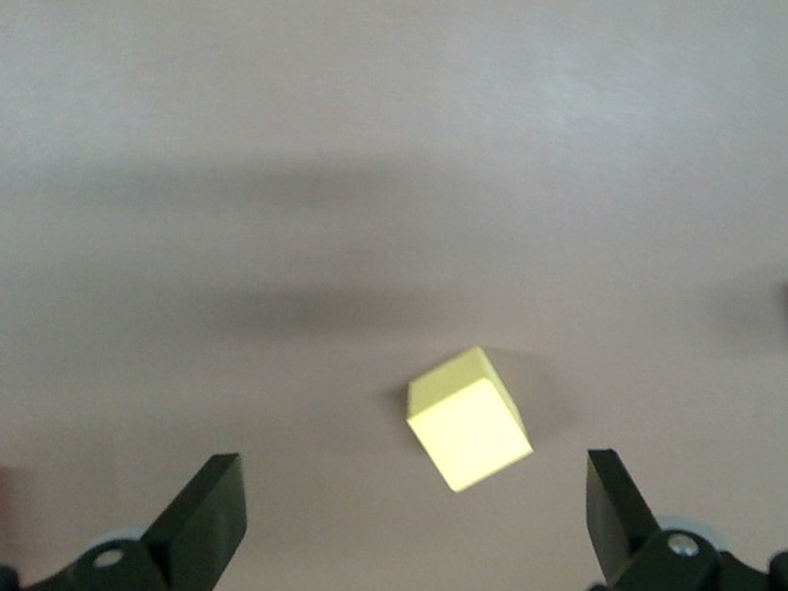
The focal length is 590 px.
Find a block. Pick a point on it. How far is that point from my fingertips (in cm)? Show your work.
Where the fingertips would meet: at (417, 459), depth ~ 16.4 cm
Block: at (463, 413), depth ~ 37.5 cm
Ahead = object depth - fingertip depth = 37.5 - 16.4 = 21.1 cm
Right of the fingertips ~ 1.6 cm
Down from the fingertips ~ 4.8 cm
Straight-line distance = sqrt(ahead**2 + right**2 + down**2) = sqrt(21.1**2 + 1.6**2 + 4.8**2) = 21.7 cm
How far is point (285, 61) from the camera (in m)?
0.40
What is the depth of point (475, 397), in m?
0.37
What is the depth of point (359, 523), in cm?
45.9
